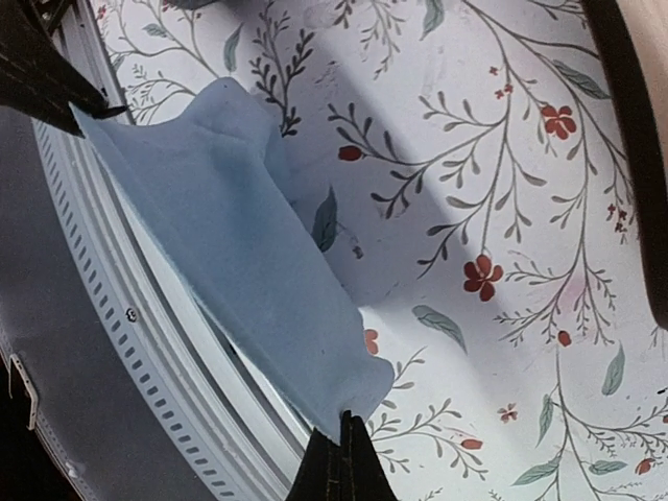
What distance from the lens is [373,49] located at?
141 mm

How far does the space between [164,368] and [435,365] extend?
178mm

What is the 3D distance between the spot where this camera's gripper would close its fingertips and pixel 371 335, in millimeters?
72

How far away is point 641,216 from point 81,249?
0.353m

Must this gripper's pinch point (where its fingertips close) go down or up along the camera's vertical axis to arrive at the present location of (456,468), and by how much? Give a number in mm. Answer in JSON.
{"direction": "down", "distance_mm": 64}

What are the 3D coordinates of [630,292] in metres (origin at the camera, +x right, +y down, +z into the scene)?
(0.128, 0.019, 0.117)

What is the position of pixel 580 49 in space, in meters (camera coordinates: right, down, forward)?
(0.103, -0.084, 0.109)

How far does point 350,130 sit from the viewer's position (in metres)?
0.151

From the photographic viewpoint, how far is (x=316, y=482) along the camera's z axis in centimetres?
6.2

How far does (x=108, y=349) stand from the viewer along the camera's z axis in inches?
9.51

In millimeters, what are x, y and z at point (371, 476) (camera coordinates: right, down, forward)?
(7, 47, 63)

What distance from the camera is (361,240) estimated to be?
0.157m

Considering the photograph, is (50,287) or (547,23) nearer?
(547,23)

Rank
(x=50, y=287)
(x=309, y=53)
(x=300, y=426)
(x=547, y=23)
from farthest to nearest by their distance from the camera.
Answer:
(x=50, y=287) > (x=300, y=426) > (x=309, y=53) > (x=547, y=23)

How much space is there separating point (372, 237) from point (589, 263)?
0.316 ft

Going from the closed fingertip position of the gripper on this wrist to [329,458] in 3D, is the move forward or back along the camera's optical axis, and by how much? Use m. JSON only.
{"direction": "back", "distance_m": 0.023}

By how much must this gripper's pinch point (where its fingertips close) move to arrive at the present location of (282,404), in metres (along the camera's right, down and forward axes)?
(-0.032, 0.036, 0.094)

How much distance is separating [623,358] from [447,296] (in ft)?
0.304

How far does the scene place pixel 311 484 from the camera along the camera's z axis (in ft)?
0.200

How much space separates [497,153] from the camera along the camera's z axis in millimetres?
131

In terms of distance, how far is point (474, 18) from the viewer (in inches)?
4.86

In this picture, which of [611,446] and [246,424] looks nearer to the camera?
[611,446]

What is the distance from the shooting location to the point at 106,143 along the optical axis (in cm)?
7.6

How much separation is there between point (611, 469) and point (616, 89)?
189 millimetres

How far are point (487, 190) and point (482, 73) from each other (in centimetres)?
5.0

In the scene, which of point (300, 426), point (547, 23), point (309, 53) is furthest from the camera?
point (300, 426)
